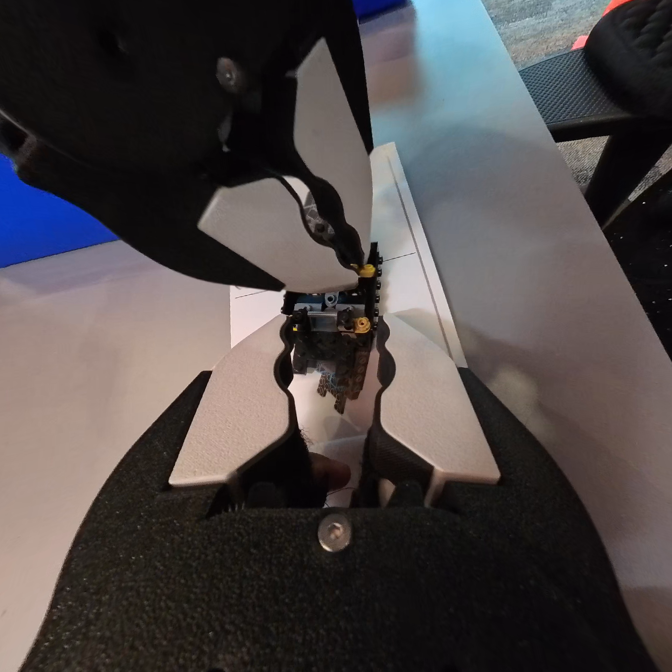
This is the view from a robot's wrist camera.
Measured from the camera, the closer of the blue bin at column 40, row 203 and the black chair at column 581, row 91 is the blue bin.
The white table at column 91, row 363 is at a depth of 0.192 meters.
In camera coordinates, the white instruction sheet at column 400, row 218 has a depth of 0.178 meters.
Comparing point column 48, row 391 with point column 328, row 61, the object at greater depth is point column 48, row 391.
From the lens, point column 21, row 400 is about 0.193 meters away.
